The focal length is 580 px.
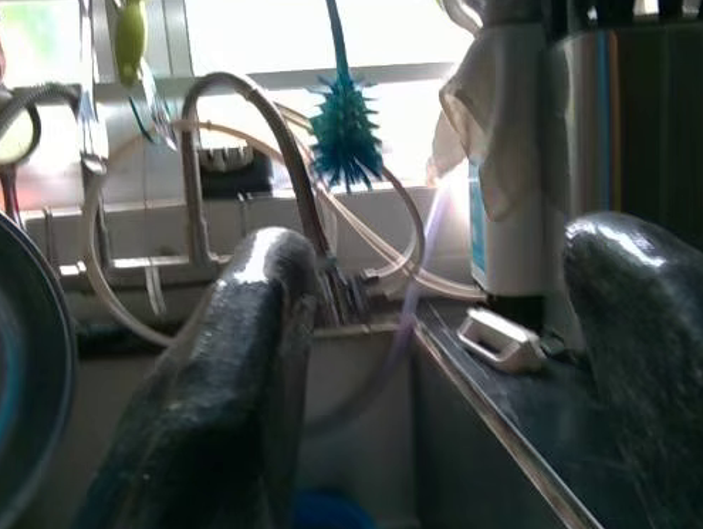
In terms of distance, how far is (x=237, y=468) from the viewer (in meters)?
0.06

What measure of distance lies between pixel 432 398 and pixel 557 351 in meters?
0.11

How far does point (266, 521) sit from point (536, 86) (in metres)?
0.45

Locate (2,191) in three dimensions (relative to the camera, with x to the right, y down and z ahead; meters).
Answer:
(-0.363, -0.076, 0.579)

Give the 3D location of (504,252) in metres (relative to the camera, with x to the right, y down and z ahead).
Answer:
(0.131, -0.010, 0.477)

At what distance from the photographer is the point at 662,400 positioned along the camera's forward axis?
0.225 feet

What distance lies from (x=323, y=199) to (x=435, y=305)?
15.1 cm

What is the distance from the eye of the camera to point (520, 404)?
347 millimetres

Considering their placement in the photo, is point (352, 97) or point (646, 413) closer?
point (646, 413)

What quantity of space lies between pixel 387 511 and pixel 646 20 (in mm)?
495

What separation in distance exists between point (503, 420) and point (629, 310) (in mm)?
278

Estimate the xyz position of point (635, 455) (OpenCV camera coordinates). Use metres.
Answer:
(0.039, 0.026, 0.076)

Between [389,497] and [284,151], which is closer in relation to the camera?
[284,151]

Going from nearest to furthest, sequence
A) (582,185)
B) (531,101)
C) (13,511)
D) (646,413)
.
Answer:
(646,413) < (13,511) < (582,185) < (531,101)

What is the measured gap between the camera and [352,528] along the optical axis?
526 mm

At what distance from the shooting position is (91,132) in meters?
0.51

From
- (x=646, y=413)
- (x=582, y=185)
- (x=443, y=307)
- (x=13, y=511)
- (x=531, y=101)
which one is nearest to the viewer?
(x=646, y=413)

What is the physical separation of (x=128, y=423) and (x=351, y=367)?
0.51 meters

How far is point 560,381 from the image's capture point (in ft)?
1.22

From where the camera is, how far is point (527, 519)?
28.9cm

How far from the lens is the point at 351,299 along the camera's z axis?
0.40 meters

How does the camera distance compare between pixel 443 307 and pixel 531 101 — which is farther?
pixel 443 307

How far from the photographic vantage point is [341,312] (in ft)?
1.30
